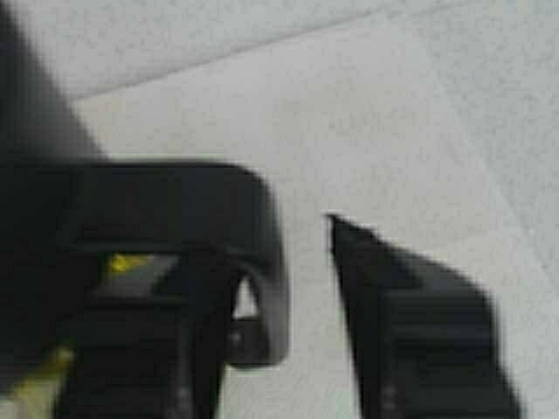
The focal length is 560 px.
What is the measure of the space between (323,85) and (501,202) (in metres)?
0.10

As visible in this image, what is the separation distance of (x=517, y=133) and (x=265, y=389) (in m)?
0.16

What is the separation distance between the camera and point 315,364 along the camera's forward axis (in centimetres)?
22.0

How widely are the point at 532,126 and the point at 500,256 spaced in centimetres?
7.3

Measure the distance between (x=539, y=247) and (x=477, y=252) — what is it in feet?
0.10

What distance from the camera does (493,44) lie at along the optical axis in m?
0.29

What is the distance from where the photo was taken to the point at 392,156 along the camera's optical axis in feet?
0.84

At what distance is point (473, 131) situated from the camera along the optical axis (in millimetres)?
265

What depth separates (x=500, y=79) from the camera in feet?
0.92

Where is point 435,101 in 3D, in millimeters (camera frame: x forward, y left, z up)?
(270, -63, 46)

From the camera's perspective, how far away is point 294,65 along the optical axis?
0.924 feet

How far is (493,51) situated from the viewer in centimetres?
28.9

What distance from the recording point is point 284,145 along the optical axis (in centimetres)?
26.2

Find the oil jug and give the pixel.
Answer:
[174, 263]

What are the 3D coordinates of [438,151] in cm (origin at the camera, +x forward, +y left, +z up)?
(25.7, -6.1, 2.0)
